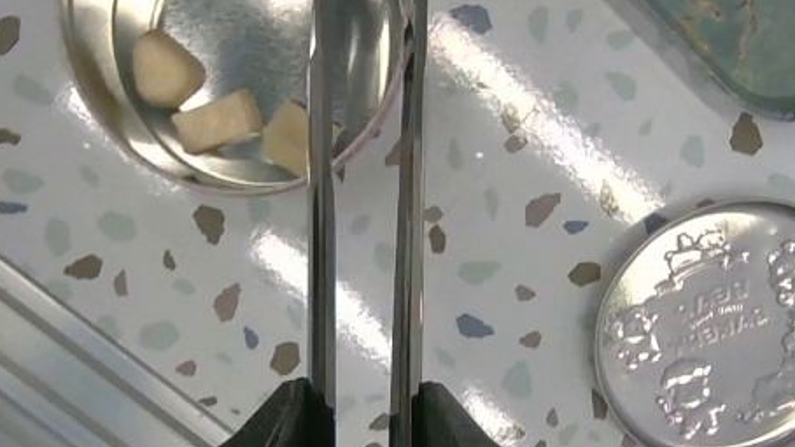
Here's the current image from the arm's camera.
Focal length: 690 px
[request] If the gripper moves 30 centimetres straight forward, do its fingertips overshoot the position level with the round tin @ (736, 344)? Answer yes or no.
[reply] Yes.
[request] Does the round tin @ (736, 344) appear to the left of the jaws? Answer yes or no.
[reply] No.
